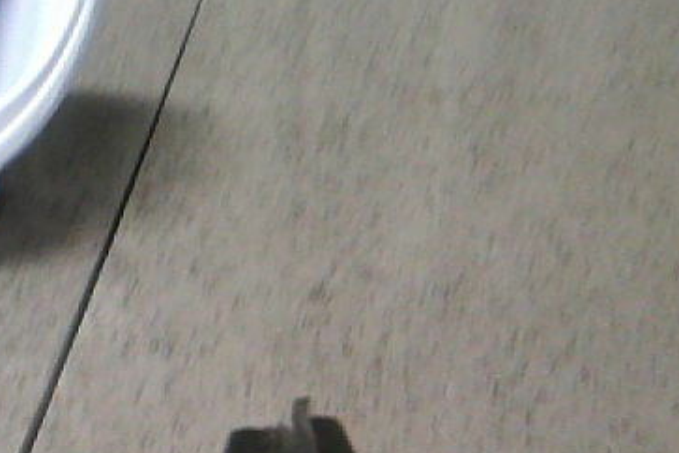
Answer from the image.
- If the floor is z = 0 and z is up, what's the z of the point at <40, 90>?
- 7.1 centimetres
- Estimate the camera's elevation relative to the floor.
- 26.2 centimetres
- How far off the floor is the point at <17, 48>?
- 6.9 centimetres
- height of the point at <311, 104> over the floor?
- 0.0 centimetres
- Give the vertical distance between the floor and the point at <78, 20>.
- 8.4 centimetres
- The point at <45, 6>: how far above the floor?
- 8.0 centimetres
